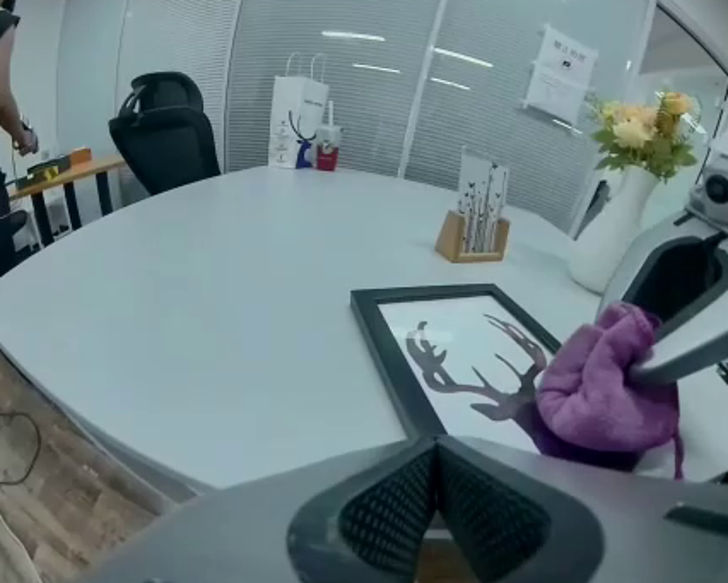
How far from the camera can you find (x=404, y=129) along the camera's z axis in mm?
1198

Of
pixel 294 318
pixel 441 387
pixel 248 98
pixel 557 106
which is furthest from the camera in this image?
pixel 248 98

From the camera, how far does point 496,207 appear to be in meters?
0.315

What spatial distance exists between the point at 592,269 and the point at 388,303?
323mm

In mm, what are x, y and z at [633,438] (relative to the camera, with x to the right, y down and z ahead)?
(123, 71, 68)

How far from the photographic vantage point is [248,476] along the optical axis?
98 mm

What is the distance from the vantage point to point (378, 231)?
374 mm

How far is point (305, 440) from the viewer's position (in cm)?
11.5

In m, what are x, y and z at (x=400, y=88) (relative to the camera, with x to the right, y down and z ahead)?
(0.128, -1.016, 1.108)

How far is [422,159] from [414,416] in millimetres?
1386

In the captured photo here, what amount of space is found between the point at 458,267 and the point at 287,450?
265 mm

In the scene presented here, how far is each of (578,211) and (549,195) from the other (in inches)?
8.92

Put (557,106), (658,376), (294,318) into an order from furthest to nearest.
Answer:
1. (557,106)
2. (294,318)
3. (658,376)

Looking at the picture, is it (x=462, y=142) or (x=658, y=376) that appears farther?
(x=462, y=142)

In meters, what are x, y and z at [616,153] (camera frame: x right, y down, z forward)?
(0.347, -0.216, 0.236)

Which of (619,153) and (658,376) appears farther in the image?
(619,153)

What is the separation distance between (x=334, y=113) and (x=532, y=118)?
1029 millimetres

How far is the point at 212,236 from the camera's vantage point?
12.03 inches

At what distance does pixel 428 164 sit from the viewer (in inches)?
49.47

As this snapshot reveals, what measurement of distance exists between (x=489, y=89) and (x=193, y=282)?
58.07 inches

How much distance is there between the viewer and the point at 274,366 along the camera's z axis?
0.503ft

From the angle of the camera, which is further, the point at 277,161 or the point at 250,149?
the point at 250,149

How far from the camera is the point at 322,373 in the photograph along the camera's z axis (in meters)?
0.151
